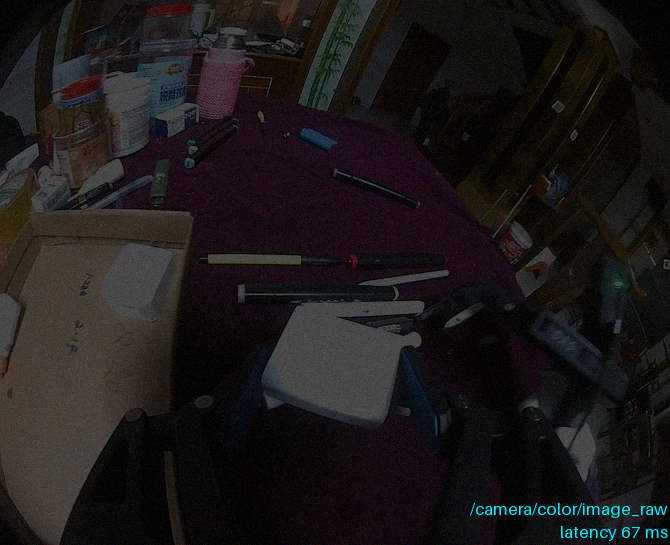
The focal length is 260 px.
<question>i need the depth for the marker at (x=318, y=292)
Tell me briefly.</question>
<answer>That's 210 mm.</answer>
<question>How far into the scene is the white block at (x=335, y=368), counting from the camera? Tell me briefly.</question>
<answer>110 mm from the camera.</answer>
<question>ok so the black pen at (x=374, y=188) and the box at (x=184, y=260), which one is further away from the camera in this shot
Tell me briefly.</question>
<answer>The black pen, by depth.</answer>
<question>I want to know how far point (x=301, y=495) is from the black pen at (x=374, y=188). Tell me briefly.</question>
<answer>Around 377 mm.</answer>
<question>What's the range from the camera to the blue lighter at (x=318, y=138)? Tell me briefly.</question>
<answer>I'd say 404 mm.</answer>
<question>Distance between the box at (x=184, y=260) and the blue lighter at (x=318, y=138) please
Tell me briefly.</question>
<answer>355 mm</answer>
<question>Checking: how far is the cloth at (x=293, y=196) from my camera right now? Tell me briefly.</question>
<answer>The camera is 297 mm from the cloth at (x=293, y=196).</answer>
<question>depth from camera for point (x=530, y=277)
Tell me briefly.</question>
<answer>It's roughly 2183 mm from the lens.</answer>
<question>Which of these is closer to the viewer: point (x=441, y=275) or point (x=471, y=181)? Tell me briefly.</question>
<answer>Point (x=441, y=275) is nearer the lens.</answer>
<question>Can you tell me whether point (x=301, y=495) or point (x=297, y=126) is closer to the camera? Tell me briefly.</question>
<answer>point (x=301, y=495)</answer>
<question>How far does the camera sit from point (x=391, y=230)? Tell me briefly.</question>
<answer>Roughly 324 mm.</answer>
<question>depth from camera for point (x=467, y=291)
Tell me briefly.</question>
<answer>The depth is 198 mm.</answer>
